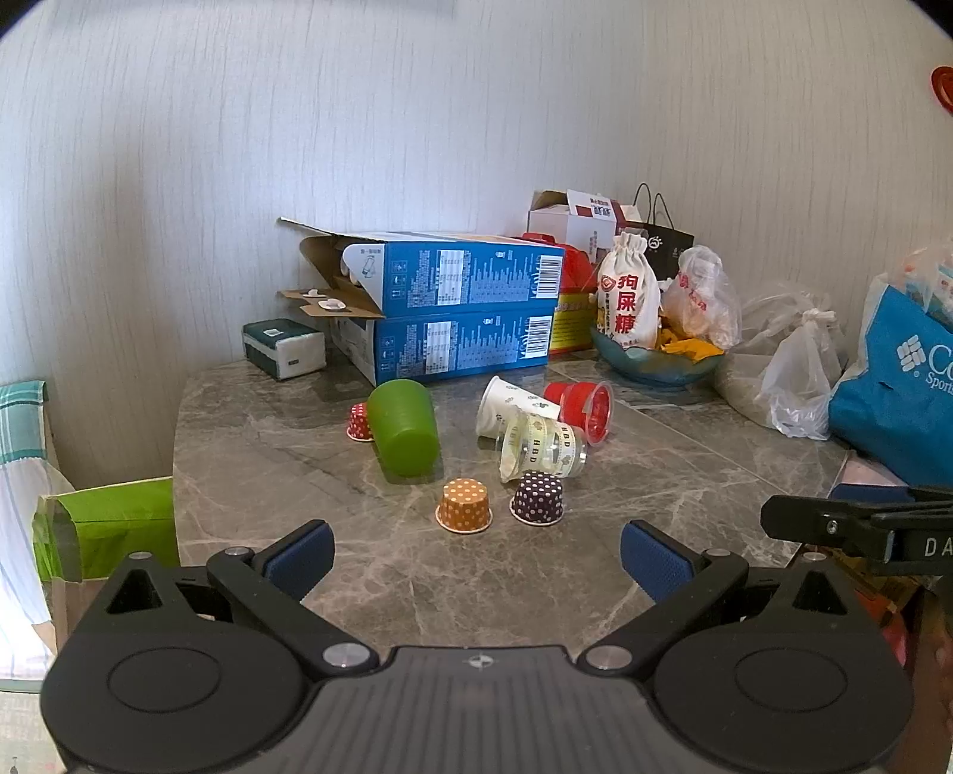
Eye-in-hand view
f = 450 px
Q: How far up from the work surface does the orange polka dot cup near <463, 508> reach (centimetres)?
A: 2.9
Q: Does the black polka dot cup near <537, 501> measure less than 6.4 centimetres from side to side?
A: Yes.
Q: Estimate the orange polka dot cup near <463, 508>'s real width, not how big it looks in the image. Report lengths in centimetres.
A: 4.2
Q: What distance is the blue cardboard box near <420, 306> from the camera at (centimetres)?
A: 57.9
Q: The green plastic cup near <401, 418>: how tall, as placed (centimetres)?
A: 6.9
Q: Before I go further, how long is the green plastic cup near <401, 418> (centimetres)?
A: 10.0
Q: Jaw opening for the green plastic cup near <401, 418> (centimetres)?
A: 6.1
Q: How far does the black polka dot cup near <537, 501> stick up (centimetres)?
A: 3.1
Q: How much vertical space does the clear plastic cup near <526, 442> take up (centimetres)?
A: 6.4
